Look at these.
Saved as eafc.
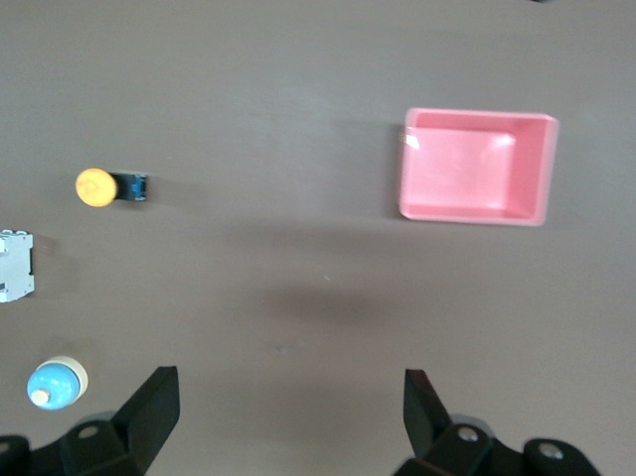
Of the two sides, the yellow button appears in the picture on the left.
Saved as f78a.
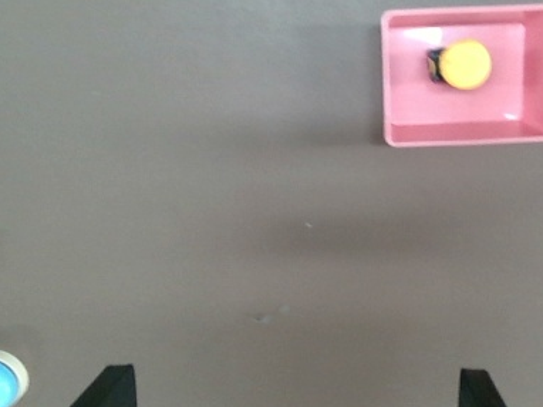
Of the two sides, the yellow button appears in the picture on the right.
